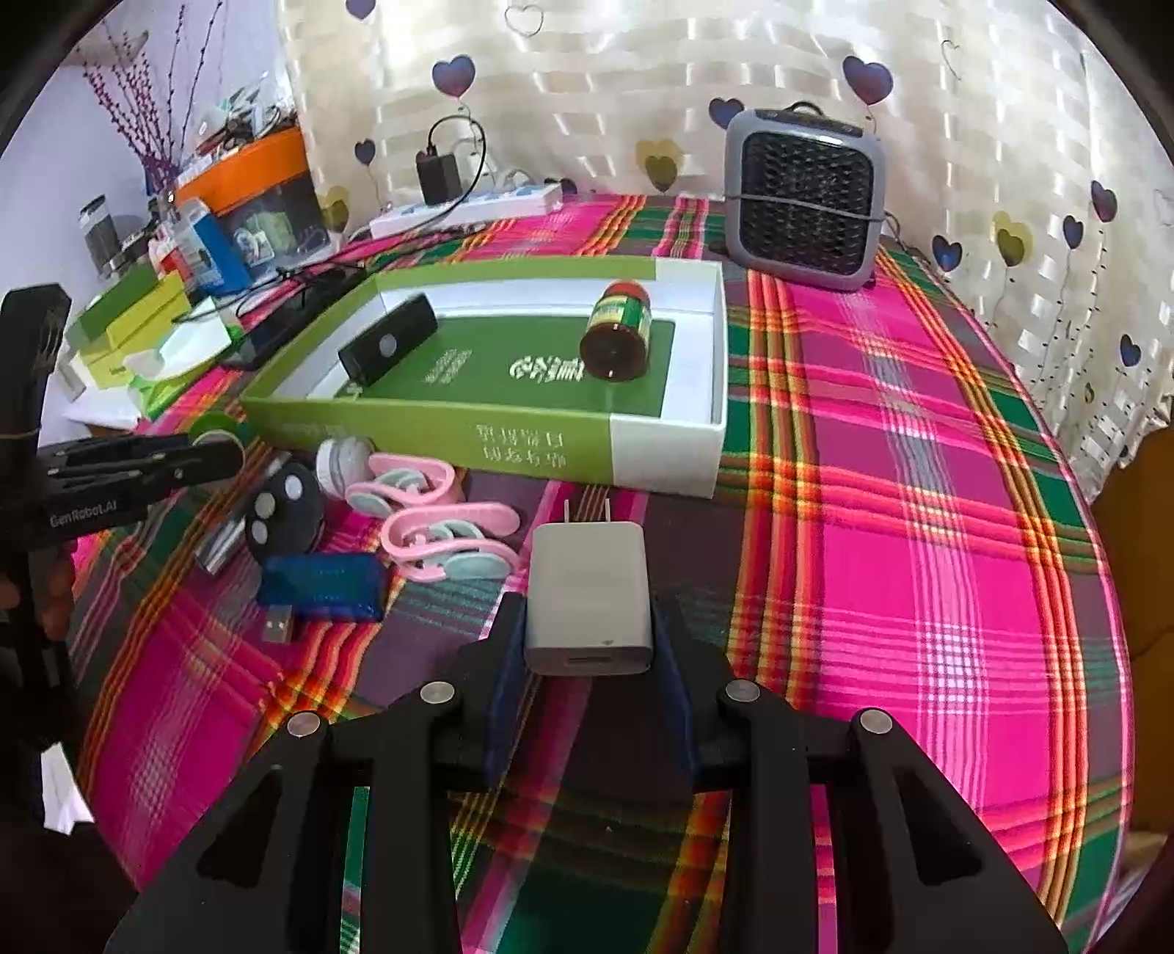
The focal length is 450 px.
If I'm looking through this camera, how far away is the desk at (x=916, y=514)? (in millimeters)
It's roughly 147 millimeters from the lens.

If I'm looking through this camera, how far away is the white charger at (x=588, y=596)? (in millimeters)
It's roughly 113 millimeters from the lens.

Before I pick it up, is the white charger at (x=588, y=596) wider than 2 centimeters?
yes

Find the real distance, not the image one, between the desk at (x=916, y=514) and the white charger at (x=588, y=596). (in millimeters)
That's roughly 139 millimeters.

